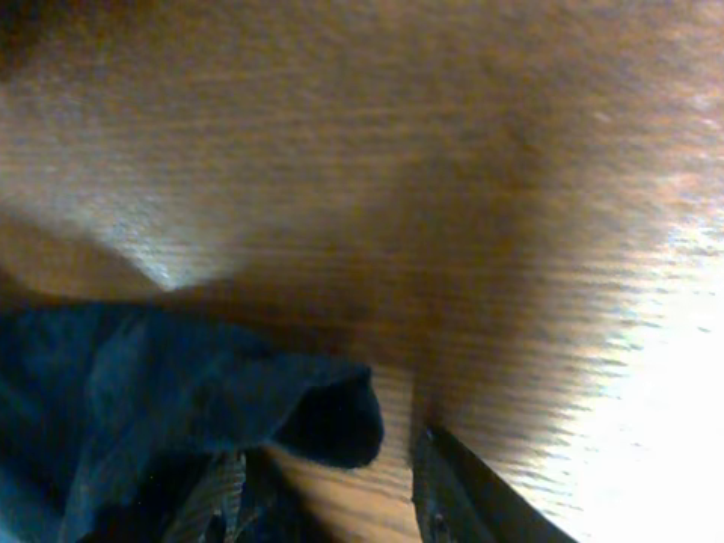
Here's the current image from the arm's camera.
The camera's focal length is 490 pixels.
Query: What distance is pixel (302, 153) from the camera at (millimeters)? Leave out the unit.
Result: 89
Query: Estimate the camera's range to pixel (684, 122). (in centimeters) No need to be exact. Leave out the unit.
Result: 7
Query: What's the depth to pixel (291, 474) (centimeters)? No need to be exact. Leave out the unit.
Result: 11
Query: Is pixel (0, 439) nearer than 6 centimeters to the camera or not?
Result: No
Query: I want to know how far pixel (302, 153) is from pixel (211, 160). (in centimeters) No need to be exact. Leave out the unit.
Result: 2
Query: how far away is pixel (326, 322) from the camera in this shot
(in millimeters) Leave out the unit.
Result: 98
